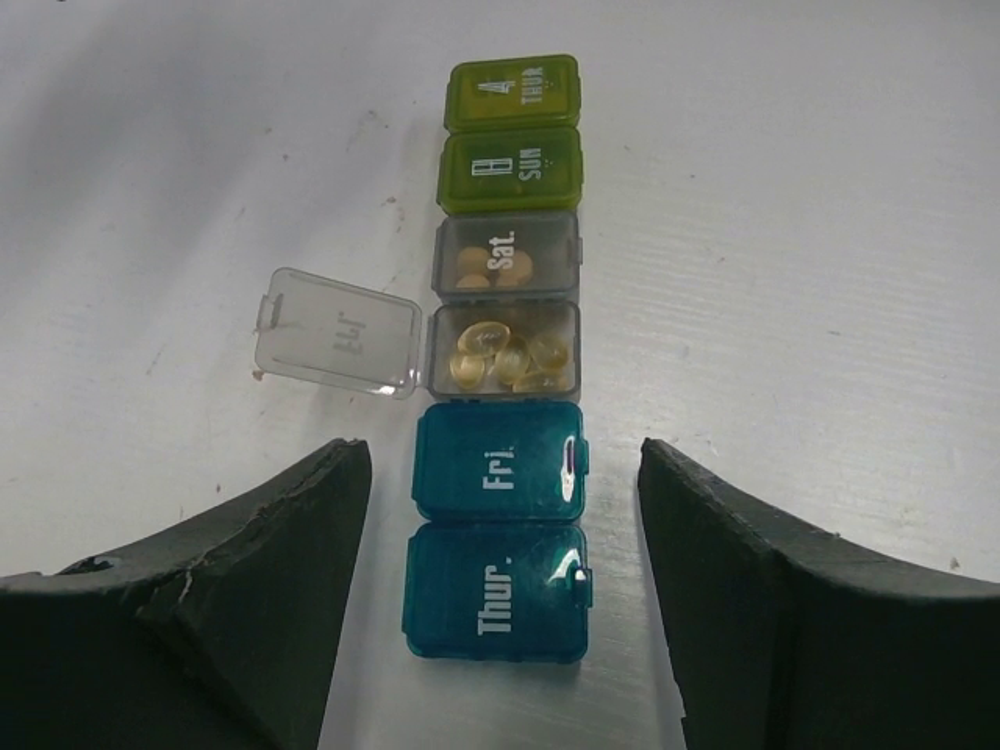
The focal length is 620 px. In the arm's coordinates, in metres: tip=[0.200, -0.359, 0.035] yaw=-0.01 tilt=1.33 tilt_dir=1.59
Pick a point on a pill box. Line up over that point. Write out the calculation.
Pill box: at (494, 589)
Going straight down, the gripper lands at: (501, 455)
Offset right in the picture ≈ 0.000 m
Offset up in the picture ≈ -0.032 m
Picture right, in the arm's axes = (cos(yaw), sin(yaw)) = (cos(-0.01), sin(-0.01)) = (1.000, -0.010)
Picture up, in the arm's axes = (-sin(yaw), cos(yaw)) = (0.010, 1.000)
Move = offset right × picture right + offset up × picture up = 0.000 × (1.000, -0.010) + (-0.032) × (0.010, 1.000) = (0.000, -0.032) m
Target = tip + move = (0.200, -0.359) + (0.000, -0.032) = (0.200, -0.391) m
Distance to move = √(0.000² + (-0.032)²) = 0.032 m
Lined up already (within 0.02 m)? 0.032 ≥ 0.02, so no
